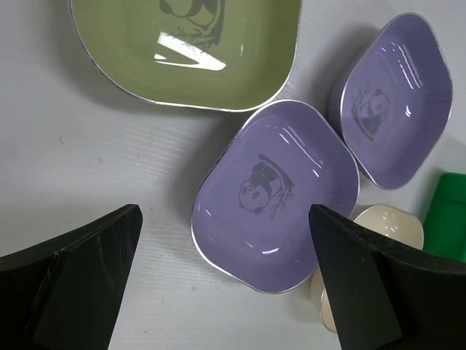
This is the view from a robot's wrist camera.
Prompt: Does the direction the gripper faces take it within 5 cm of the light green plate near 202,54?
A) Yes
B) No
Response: A) Yes

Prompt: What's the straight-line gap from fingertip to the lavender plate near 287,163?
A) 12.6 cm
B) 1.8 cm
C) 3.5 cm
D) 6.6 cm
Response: A) 12.6 cm

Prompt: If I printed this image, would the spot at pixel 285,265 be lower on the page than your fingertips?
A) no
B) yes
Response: B) yes

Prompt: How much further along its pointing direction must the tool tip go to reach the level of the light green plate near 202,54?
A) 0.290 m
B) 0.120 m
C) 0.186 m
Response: B) 0.120 m

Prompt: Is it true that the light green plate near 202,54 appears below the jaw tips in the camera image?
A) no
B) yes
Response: A) no

